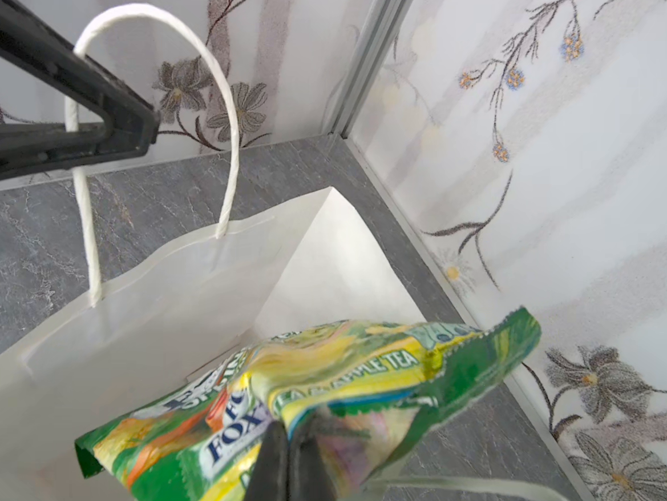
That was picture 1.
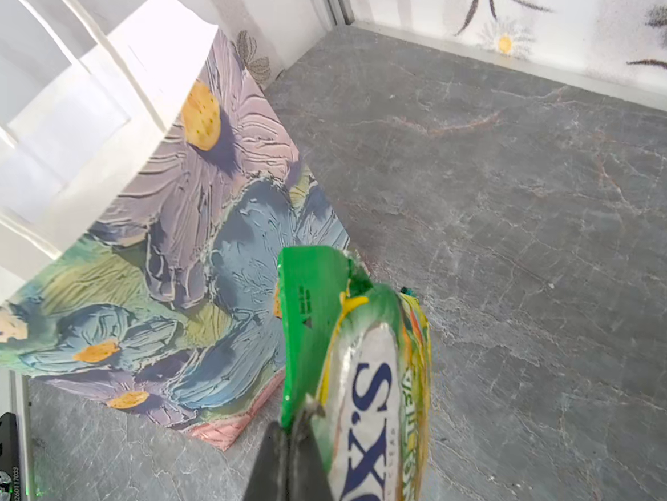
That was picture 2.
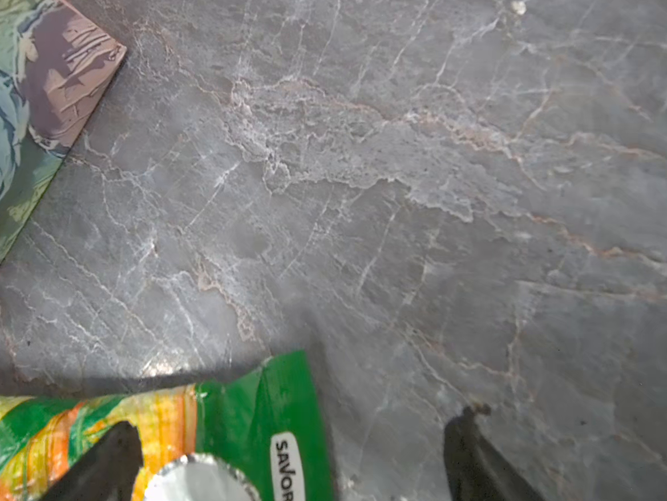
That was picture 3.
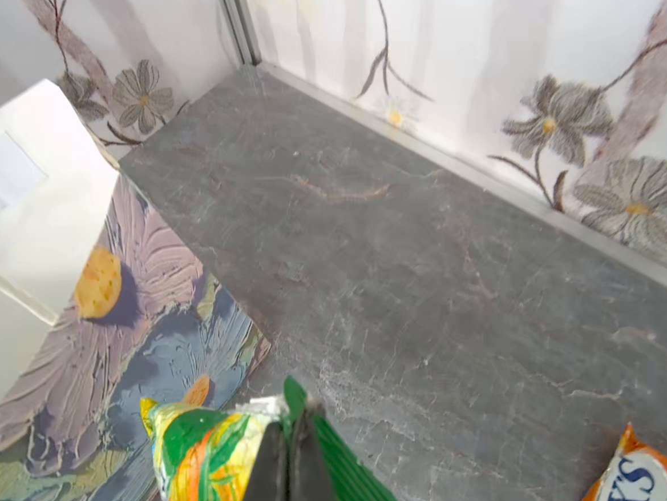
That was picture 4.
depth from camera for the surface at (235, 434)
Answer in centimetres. ~11 cm
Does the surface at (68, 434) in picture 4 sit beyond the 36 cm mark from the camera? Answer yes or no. no
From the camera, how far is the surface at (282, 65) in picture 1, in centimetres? ~56 cm
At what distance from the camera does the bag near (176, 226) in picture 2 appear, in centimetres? ~17 cm
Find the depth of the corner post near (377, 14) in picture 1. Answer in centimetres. ~56 cm
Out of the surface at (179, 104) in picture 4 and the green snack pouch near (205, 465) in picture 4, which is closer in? the green snack pouch near (205, 465) in picture 4
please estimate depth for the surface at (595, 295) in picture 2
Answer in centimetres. ~33 cm
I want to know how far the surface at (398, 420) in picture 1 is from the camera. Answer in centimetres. ~11 cm
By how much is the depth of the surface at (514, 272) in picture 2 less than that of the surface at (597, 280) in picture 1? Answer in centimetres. 12 cm
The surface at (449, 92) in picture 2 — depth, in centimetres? ~49 cm
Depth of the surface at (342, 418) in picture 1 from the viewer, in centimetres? ~10 cm
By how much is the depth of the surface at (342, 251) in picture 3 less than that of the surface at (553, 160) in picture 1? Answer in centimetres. 35 cm
